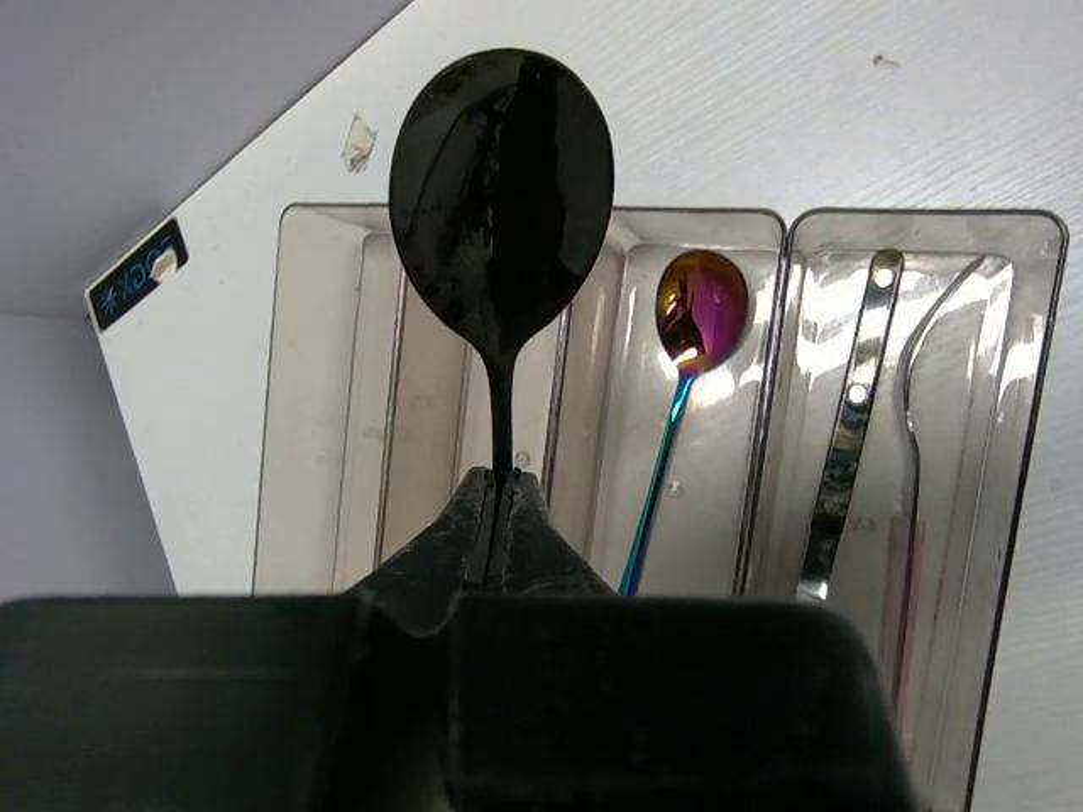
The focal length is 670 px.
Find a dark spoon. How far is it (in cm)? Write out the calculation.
Position in the image: (501, 178)
Edges: (390, 208), (579, 288)
Apparent size = √((579 − 390)² + (288 − 208)²) = 205 px
Real size ≈ 3.6 cm
Distance = focal length × real size ÷ apparent size = 670 × 3.6 ÷ 205 = 11.8 cm
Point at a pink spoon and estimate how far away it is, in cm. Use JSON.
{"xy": [701, 313], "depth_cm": 27.8}
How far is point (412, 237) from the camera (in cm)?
11.8
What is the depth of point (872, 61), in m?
0.27
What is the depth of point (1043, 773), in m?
0.25
